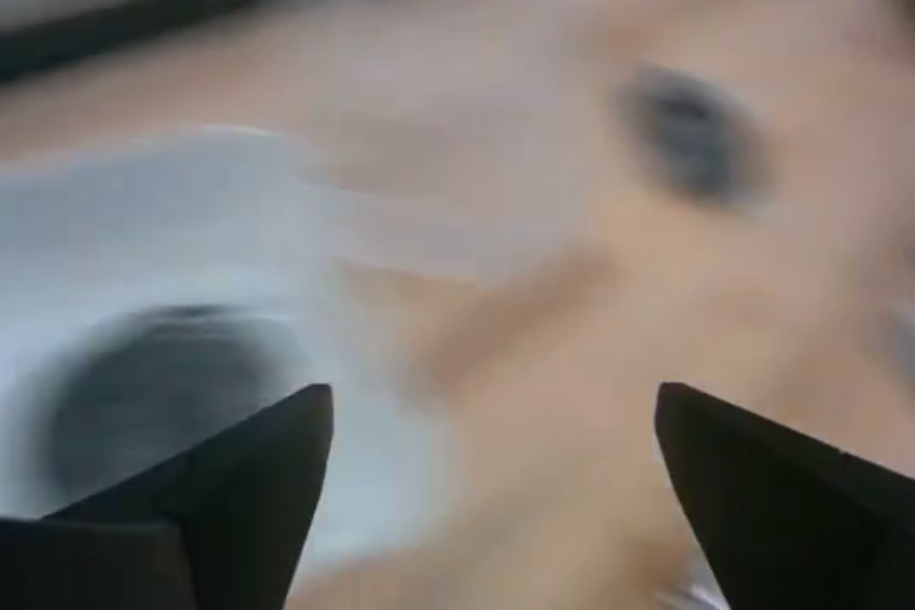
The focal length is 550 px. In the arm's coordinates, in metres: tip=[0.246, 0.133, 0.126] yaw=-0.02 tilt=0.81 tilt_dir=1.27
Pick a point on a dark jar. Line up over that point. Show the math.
Dark jar: at (161, 407)
Where the gripper would land: (384, 483)
Gap right in the picture: about -0.092 m
Gap up in the picture: about 0.025 m
Picture right, in the arm's axes = (cos(yaw), sin(yaw)) = (cos(-0.02), sin(-0.02)) = (1.000, -0.020)
Picture up, in the arm's axes = (-sin(yaw), cos(yaw)) = (0.020, 1.000)
Move = gap right * picture right + gap up * picture up = -0.092 * (1.000, -0.020) + 0.025 * (0.020, 1.000) = (-0.091, 0.027) m
New position = tip + move = (0.246, 0.133) + (-0.091, 0.027) = (0.155, 0.160) m
Length of the move = sqrt((-0.091)^2 + 0.027^2) = 0.095 m
Lined up already (within 0.02 m)? 0.095 >= 0.02, so no
